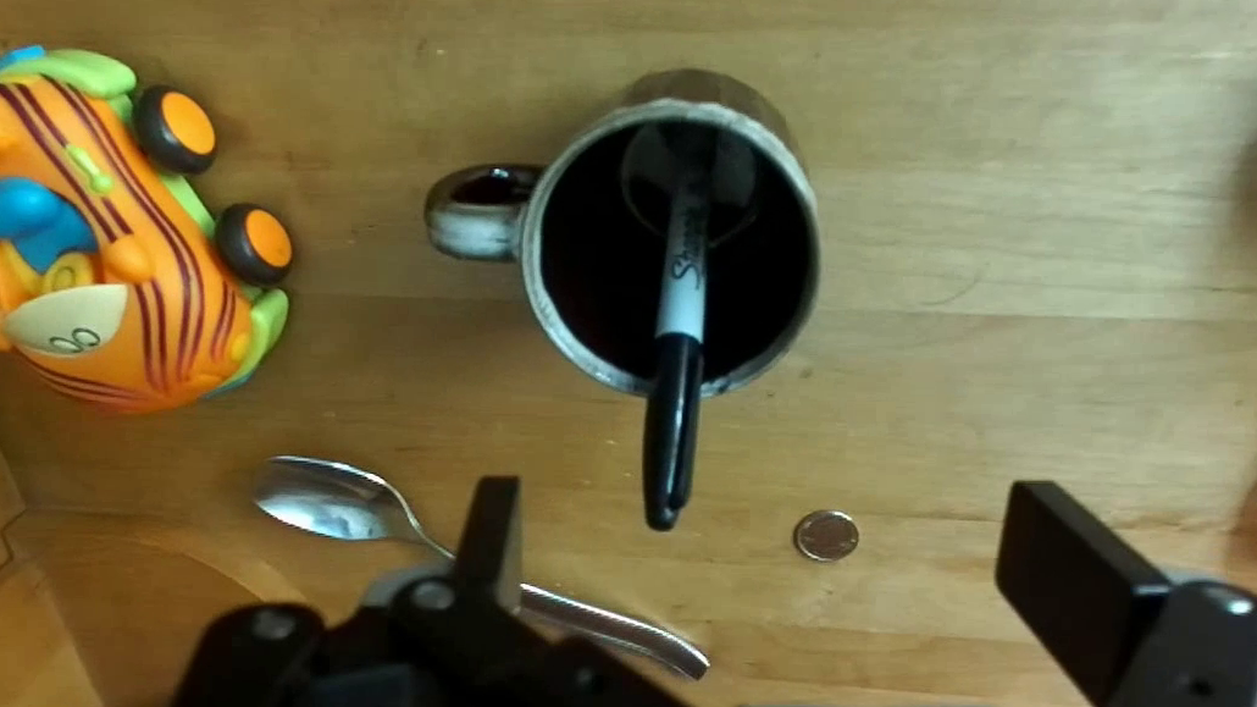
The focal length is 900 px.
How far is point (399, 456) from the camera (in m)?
0.37
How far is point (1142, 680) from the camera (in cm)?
9.2
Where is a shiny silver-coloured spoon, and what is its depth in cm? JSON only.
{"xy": [328, 500], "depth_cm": 36.3}
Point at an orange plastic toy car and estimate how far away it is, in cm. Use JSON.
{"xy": [125, 265], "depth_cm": 27.4}
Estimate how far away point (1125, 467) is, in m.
0.32
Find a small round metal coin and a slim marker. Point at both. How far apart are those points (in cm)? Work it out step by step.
Small round metal coin: pixel (826, 534), depth ≈ 35.3 cm
Slim marker: pixel (677, 351), depth ≈ 22.6 cm
Offset in the image plane ≈ 9.5 cm
Depth offset = 35.3 − 22.6 = 12.7 cm
Straight-line distance = √(offset in the image plane² + depth offset²) = √(9.5² + 12.7²) = 15.9 cm
